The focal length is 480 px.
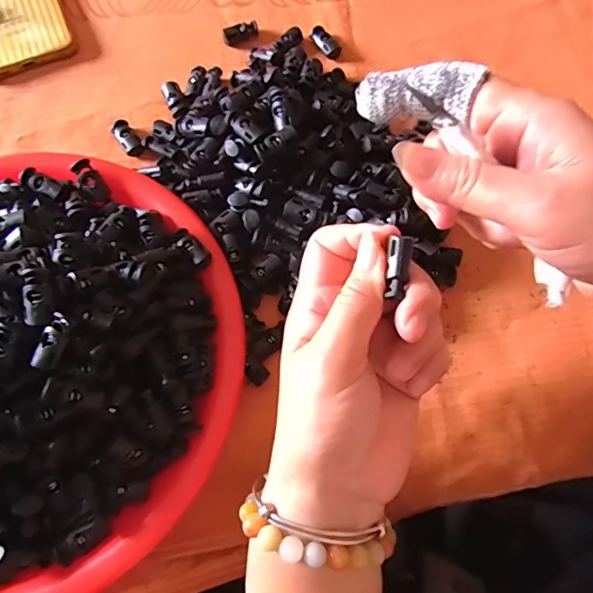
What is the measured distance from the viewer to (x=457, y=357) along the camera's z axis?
293mm

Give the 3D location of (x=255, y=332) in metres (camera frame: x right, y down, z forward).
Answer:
(-0.025, 0.022, 0.290)

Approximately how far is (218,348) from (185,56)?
0.24m

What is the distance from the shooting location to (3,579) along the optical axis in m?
0.23

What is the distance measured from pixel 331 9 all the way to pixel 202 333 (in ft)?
0.94

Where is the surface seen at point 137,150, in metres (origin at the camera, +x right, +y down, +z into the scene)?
(-0.111, -0.102, 0.336)

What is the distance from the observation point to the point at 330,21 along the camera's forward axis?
0.38m

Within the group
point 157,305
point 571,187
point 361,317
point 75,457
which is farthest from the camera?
point 157,305

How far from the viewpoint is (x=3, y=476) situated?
8.89 inches

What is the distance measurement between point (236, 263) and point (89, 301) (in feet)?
0.28

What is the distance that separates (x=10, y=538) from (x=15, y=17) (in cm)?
36.9

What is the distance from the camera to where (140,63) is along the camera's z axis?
0.37 m

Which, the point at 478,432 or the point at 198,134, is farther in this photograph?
the point at 198,134

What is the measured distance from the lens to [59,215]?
0.29 metres

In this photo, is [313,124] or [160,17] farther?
[160,17]

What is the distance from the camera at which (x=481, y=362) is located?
0.29 meters

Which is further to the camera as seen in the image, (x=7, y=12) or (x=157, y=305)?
(x=7, y=12)

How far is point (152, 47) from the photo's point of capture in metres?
0.37

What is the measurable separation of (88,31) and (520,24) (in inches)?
13.33

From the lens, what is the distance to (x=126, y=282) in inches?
10.16

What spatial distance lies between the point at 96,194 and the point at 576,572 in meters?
0.39

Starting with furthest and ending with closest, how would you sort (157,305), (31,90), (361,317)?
(31,90)
(157,305)
(361,317)

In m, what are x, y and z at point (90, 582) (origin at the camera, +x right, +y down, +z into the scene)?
(-0.098, 0.136, 0.229)
